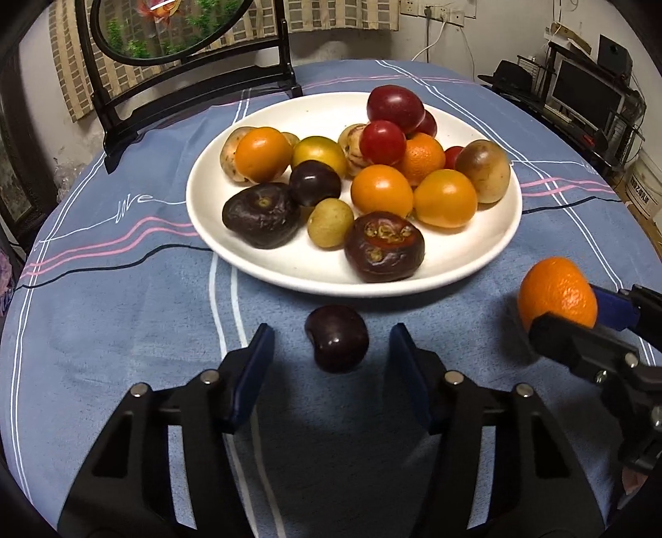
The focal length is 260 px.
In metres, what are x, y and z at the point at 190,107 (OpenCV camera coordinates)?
(-0.268, -0.296, 0.366)

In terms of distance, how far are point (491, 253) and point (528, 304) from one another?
0.033m

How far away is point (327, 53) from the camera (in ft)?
2.569

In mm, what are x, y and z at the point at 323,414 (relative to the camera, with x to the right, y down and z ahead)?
(-3, 69, 102)

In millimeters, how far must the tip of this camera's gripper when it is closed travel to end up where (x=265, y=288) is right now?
42

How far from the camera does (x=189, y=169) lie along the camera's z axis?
229mm

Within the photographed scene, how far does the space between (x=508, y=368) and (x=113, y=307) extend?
259 millimetres

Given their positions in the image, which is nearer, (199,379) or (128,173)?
(199,379)

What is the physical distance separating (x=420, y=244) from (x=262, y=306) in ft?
0.285

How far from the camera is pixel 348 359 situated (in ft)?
0.337

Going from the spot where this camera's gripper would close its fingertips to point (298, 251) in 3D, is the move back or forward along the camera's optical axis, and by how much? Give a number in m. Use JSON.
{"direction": "forward", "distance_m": 0.019}

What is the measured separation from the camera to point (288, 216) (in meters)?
0.143

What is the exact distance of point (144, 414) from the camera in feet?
0.166

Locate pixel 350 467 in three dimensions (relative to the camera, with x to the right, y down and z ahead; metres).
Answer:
(0.009, 0.091, 0.085)

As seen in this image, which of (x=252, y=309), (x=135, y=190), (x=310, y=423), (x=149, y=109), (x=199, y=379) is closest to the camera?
(x=199, y=379)

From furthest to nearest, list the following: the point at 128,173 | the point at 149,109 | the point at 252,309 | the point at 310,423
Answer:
the point at 149,109
the point at 128,173
the point at 252,309
the point at 310,423

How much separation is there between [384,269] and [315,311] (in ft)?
0.121

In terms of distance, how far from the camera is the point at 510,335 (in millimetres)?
115

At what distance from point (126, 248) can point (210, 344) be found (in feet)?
0.428

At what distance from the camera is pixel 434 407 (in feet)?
0.210

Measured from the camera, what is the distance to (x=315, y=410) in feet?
0.337

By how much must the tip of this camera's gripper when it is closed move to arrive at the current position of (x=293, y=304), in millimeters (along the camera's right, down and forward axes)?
(-19, -13, 1)

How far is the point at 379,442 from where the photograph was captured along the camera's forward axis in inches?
3.62

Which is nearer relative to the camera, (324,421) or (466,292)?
(324,421)

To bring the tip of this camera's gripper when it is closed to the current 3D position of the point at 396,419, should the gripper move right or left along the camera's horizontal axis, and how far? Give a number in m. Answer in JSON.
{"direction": "right", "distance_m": 0.030}
